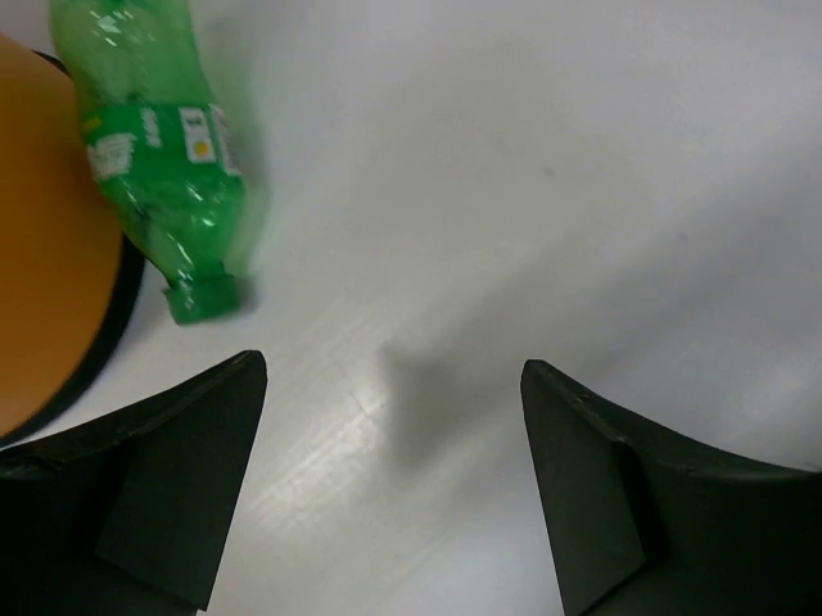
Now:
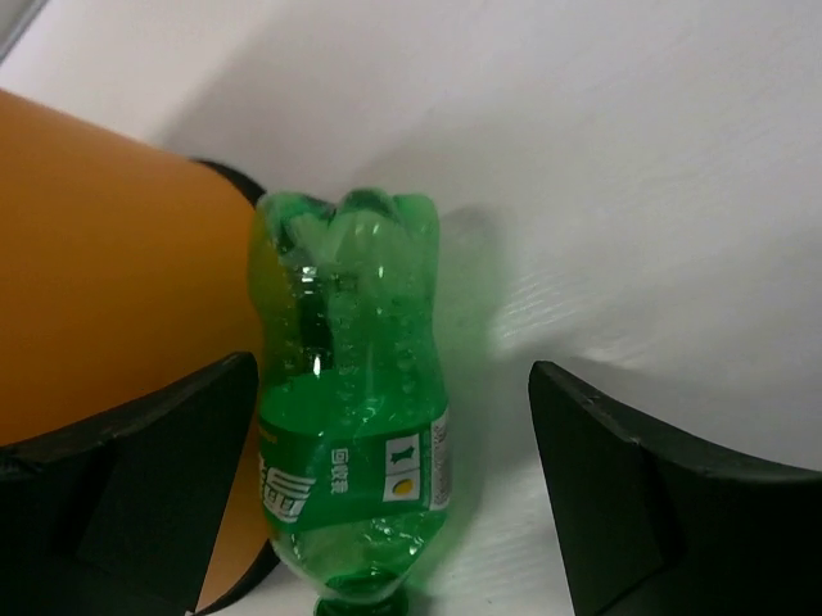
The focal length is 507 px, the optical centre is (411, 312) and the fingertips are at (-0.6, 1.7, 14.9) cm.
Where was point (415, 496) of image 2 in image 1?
[212, 158]
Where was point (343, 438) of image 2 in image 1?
[148, 101]
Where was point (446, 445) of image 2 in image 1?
[229, 133]
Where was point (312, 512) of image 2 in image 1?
[140, 165]
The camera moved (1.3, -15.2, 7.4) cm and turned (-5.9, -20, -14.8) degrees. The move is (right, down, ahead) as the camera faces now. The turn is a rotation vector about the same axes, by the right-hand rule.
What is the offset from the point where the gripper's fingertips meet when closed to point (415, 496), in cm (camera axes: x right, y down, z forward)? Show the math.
In image 1: (212, 158)
Lens distortion: small
Corrected for the turn = (212, 158) rotated by (5.9, 20, 14.8) degrees = (443, 87)
Parallax in y = 87 - 496 = -409 px
Pixels from centre = 87 - 312 = -225 px
Depth = (focal length × move down - pixels from centre × move ahead) / parallax = (507 × (-15.2) - (-225) × 7.4) / (-409) = (-7706.4 - (-1665)) / (-409) = -6041.4 / (-409) = 14.8 cm
Right of the camera = (x - centre x) × depth / focal length = (415 - 411) × 14.8 / 507 = 0.1 cm
Down from the camera = (y - centre y) × depth / focal length = (496 - 312) × 14.8 / 507 = 5.4 cm
Offset = (right, down, depth) - fingertips = (0.1, 5.4, 14.8) - (-0.6, 1.7, 14.9) = (0.7, 3.7, -0.1) cm
If I closed now, would that point be between the fingertips? no
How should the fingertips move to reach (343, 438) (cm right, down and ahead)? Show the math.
In image 1: (148, 101)
Lens distortion: small
Corrected for the turn = (148, 101) rotated by (5.9, 20, 14.8) degrees = (400, 23)
Parallax in y = 23 - 438 = -415 px
Pixels from centre = 23 - 312 = -289 px
Depth = (focal length × move down - pixels from centre × move ahead) / parallax = (507 × (-15.2) - (-289) × 7.4) / (-415) = (-7706.4 - (-2138.6)) / (-415) = -5567.8 / (-415) = 13.4 cm
Right of the camera = (x - centre x) × depth / focal length = (343 - 411) × 13.4 / 507 = -1.8 cm
Down from the camera = (y - centre y) × depth / focal length = (438 - 312) × 13.4 / 507 = 3.3 cm
Offset = (right, down, depth) - fingertips = (-1.8, 3.3, 13.4) - (-0.6, 1.7, 14.9) = (-1.2, 1.6, -1.5) cm
If I closed now, would that point be between the fingertips? yes
